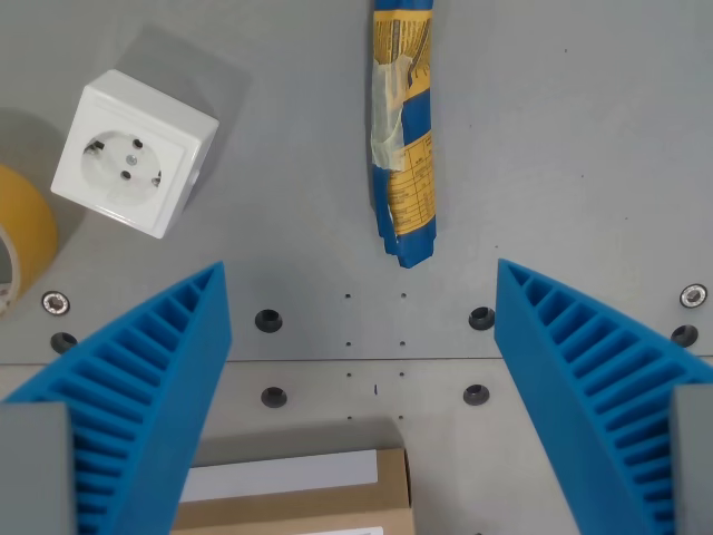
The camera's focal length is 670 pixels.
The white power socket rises 2 in from the table.
